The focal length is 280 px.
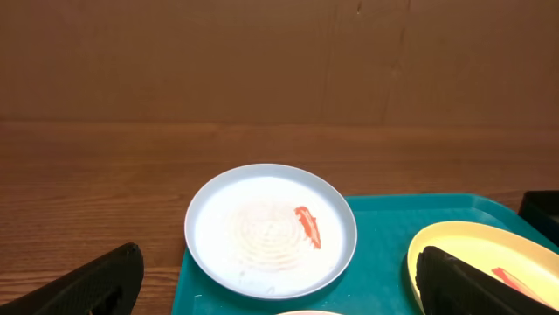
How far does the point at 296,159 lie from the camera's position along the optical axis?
48.7 centimetres

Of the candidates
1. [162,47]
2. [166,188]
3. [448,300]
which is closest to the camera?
[448,300]

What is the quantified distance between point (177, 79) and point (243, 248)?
0.395m

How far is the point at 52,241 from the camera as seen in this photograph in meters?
0.305

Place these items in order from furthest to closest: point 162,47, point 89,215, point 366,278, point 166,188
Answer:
point 162,47 > point 166,188 > point 89,215 > point 366,278

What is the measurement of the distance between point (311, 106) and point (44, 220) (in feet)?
1.583

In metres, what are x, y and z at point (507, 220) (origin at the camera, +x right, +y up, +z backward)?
(0.295, -0.080, -0.365)

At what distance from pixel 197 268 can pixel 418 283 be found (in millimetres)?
227

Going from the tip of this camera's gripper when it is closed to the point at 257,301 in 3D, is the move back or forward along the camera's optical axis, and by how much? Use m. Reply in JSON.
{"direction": "forward", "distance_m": 0.159}

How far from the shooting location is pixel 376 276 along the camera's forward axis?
28.6 cm

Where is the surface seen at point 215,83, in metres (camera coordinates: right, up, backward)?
(-0.132, 0.150, -0.568)

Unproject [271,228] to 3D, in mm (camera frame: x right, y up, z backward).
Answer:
(-11, -79, -321)

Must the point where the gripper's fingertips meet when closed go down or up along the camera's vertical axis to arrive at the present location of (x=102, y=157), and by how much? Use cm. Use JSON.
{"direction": "up", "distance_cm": 3.4}

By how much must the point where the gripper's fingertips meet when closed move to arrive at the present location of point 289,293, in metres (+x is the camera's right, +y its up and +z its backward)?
(0.009, -0.090, -0.164)

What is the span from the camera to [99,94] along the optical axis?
553 millimetres

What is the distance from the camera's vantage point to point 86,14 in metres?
0.486

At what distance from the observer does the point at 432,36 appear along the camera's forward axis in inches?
22.39

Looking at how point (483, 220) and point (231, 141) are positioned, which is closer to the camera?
point (483, 220)

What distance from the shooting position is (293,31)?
53.7cm

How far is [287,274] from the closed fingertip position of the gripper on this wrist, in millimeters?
198

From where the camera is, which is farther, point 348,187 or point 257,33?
point 257,33

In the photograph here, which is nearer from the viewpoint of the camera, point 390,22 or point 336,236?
point 336,236

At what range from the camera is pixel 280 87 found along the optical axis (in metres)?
0.586

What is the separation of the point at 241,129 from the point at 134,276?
1.641 feet

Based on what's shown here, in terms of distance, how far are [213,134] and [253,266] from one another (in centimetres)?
33.0

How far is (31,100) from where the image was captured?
544mm

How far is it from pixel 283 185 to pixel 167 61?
0.353 metres
